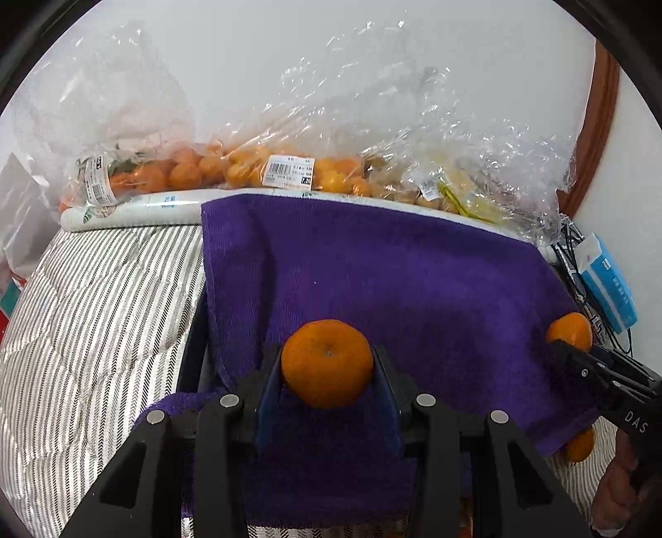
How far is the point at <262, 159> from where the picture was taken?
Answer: 25.1 centimeters
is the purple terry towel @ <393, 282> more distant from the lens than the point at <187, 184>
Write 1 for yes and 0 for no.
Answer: 0
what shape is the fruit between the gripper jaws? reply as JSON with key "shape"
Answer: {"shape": "round"}
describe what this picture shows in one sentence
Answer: A black gripper holds an orange citrus fruit over a purple towel on a striped quilted surface, with clear plastic bags of produce behind it.
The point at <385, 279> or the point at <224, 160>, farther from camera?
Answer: the point at <224, 160>
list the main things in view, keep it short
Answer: gripper, orange fruits, purple towel, striped quilted fabric, plastic produce bags, blue-and-white box, cables, part of a hand
